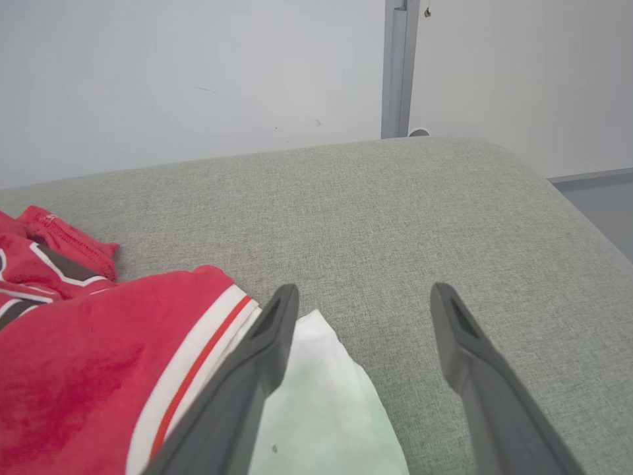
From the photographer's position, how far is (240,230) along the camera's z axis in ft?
0.85

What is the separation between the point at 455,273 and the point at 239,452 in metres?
0.19

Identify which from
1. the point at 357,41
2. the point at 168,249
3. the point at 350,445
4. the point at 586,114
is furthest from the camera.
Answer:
the point at 586,114

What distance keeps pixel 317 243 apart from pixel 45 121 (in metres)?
0.43

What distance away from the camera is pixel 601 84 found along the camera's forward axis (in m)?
0.54

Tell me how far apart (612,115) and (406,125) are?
1.500ft

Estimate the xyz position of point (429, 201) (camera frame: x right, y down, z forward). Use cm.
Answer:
(9.8, -3.1, 27.3)

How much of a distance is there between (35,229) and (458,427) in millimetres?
286

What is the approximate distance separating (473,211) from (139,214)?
27.9cm

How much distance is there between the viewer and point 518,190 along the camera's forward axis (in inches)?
11.24

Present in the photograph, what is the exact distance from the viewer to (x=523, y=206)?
26.7 centimetres

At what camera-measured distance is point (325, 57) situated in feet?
1.42

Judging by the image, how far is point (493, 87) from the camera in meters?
0.53

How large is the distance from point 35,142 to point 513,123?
0.77 m

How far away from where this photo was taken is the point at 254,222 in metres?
0.26

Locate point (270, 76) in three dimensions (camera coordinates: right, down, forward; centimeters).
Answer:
(-6.1, -21.3, 43.9)

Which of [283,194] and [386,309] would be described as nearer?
[386,309]

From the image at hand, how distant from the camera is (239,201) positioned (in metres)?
0.29

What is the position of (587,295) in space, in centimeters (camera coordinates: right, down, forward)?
(18.5, 4.0, 20.0)

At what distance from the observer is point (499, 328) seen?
0.611ft

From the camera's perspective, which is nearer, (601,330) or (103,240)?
(601,330)

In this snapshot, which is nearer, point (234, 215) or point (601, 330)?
point (601, 330)

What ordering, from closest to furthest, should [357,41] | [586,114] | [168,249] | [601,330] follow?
[601,330] < [168,249] < [357,41] < [586,114]
